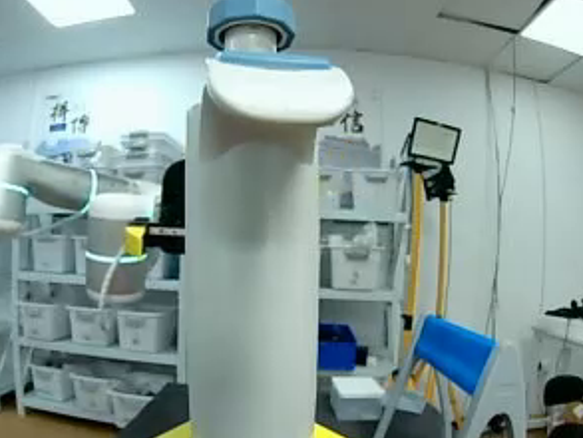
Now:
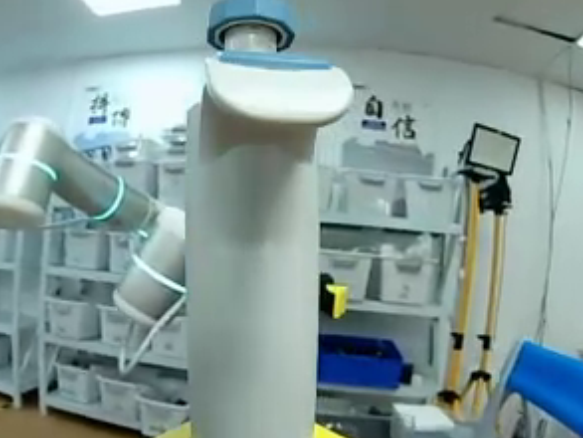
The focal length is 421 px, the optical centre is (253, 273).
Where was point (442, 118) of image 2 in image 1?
[389, 111]
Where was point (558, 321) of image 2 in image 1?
[510, 300]
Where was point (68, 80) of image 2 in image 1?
[28, 89]
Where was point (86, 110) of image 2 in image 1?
[47, 118]
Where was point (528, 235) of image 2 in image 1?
[474, 220]
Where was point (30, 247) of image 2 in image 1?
[0, 255]
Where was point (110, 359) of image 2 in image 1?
[81, 357]
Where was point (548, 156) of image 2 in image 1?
[494, 143]
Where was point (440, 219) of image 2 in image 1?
[386, 209]
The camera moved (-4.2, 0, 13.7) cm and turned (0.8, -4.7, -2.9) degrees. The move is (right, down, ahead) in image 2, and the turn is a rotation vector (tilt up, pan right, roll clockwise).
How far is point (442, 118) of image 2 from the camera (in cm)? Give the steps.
Match in image 1: (389, 111)
Lens distortion: too large to triangulate
Depth ≈ 244.6 cm
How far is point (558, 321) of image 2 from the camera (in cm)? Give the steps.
Match in image 1: (510, 300)
Lens distortion: too large to triangulate
Depth ≈ 230.1 cm
